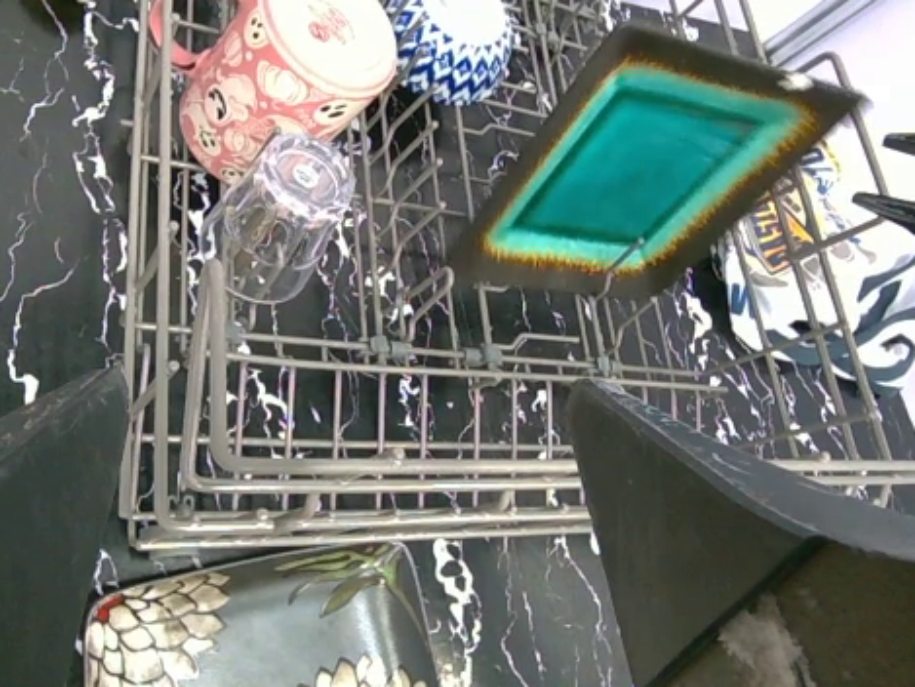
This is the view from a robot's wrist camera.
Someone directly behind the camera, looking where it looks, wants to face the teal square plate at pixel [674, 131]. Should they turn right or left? Right
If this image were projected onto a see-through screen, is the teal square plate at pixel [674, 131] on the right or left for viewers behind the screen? Left
